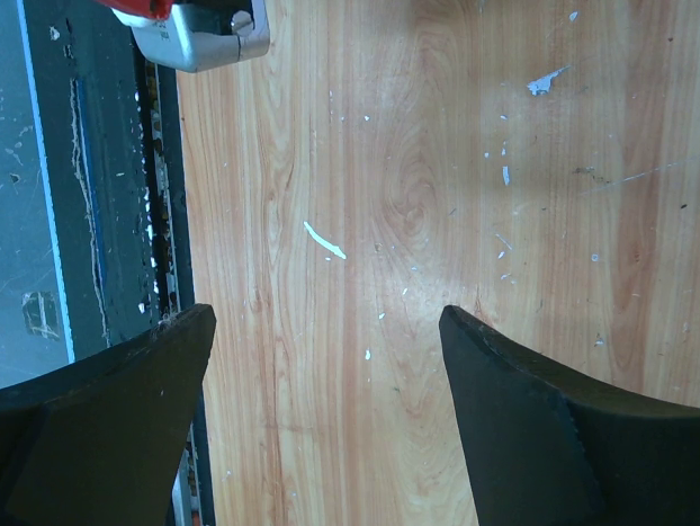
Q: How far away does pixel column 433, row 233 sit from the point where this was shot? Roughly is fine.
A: approx. 23 centimetres
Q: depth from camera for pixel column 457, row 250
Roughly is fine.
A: approx. 22 centimetres
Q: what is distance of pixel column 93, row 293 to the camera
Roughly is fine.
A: approx. 37 centimetres
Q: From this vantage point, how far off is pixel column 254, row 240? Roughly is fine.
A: approx. 28 centimetres
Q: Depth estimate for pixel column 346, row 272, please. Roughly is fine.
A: approx. 26 centimetres
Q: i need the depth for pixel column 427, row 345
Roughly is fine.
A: approx. 24 centimetres
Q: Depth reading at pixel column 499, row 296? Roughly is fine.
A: approx. 22 centimetres
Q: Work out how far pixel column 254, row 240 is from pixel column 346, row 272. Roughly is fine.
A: approx. 7 centimetres
